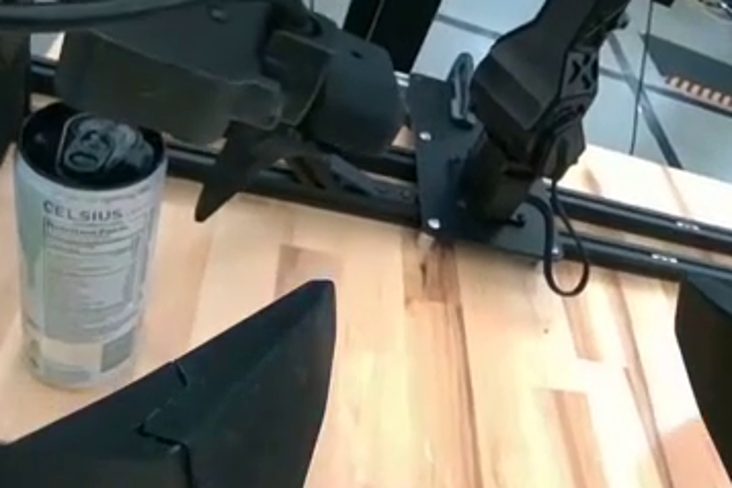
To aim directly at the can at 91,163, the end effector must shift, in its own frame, down.
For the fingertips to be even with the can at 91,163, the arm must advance 0.159 m.
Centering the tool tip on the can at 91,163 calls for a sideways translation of 0.157 m to the left.
